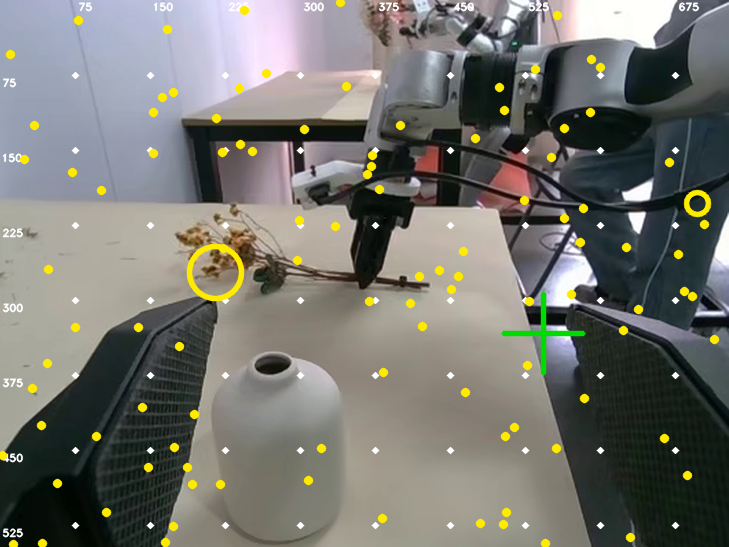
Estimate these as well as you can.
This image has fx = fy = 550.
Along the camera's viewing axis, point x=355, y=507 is 31 cm out.
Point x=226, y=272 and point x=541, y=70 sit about 38 cm from each other.
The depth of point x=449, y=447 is 36 cm.
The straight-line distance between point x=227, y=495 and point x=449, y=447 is 14 cm.
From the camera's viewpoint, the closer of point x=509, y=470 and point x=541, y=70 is point x=509, y=470.
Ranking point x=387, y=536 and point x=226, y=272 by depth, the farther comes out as point x=226, y=272.
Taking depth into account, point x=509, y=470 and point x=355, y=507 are 10 cm apart.
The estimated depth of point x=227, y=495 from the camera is 30 cm.
